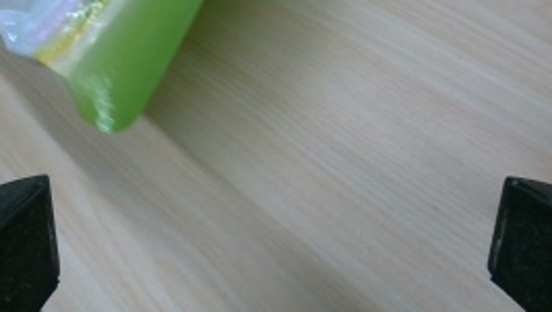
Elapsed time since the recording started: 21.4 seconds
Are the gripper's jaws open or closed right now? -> Wide open
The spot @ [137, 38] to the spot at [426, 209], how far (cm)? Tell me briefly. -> About 11.9 cm apart.
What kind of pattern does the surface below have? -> Pale wood grain with fine streaks
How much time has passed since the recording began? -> 21.4 seconds
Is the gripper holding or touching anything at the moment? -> No, there is nothing between its two jaws.
